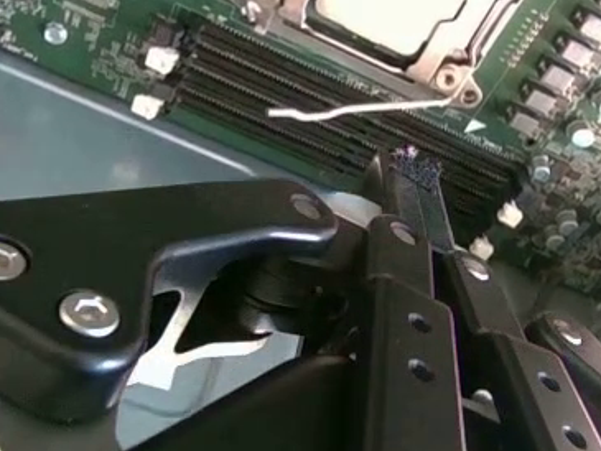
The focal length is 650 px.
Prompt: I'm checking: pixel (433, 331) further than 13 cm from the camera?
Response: No.

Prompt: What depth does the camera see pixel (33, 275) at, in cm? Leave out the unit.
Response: 8

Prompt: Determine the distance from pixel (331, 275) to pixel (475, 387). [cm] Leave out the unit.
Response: 3

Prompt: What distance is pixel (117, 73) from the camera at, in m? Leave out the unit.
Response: 0.25

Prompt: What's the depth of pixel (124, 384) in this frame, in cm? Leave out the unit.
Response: 8

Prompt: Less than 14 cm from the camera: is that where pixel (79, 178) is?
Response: No.

